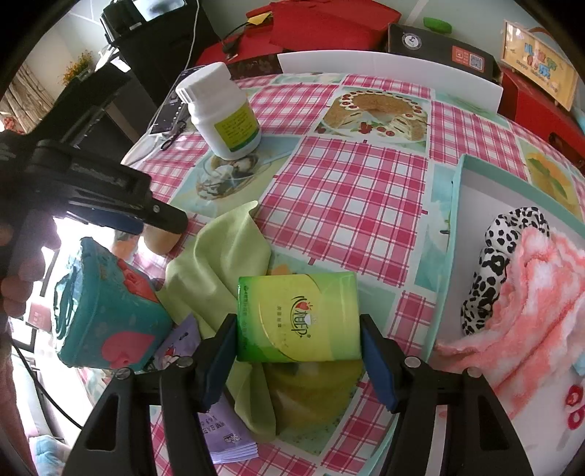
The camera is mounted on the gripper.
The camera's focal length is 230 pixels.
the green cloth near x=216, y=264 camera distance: 15.9 centimetres.
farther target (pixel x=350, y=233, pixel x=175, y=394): Pixel x=350, y=233.
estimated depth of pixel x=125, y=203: 9.4 centimetres.
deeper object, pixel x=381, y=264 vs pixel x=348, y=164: Pixel x=348, y=164.
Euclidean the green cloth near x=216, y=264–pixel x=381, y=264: 11.6 centimetres.
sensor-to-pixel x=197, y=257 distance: 15.8 centimetres.
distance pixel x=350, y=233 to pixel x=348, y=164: 7.0 centimetres.
